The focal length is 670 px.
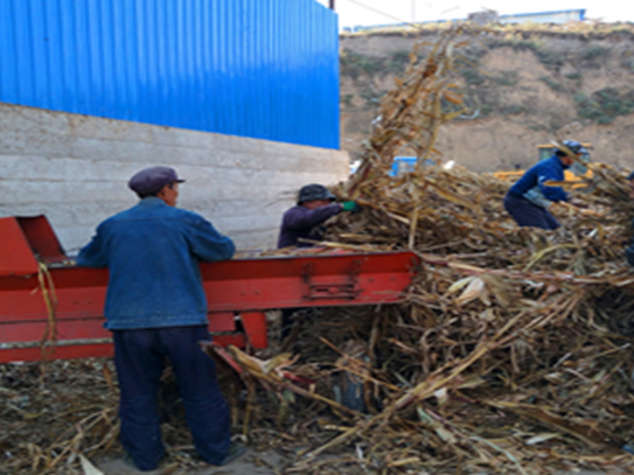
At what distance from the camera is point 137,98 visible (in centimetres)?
838

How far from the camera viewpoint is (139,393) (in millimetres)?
3856

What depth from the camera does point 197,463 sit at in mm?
3954

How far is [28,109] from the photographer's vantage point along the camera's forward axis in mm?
6768

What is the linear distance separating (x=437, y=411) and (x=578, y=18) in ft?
156

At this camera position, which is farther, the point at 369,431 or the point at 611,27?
the point at 611,27

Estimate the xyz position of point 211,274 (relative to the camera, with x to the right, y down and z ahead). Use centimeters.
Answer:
(-65, 23, 417)

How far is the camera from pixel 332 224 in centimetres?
557

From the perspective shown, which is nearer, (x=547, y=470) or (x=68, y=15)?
(x=547, y=470)

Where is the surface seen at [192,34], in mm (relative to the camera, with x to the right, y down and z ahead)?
(-1762, -2863, 9479)

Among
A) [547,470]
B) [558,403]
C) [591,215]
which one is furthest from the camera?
[591,215]

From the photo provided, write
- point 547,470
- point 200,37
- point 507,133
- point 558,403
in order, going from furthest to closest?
point 507,133, point 200,37, point 558,403, point 547,470

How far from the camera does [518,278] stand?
436 cm

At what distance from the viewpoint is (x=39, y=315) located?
13.4 feet

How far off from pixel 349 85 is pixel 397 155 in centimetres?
3061

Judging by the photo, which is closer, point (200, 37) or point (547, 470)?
point (547, 470)

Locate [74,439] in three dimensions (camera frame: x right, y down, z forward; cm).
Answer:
(-148, 123, 407)

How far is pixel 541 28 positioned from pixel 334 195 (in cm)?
3503

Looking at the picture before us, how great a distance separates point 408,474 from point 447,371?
0.95 metres

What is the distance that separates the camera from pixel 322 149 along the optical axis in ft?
46.3

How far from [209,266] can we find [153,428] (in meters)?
1.01

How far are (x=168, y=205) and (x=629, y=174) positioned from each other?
2.98 meters

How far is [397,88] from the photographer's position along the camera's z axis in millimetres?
5152
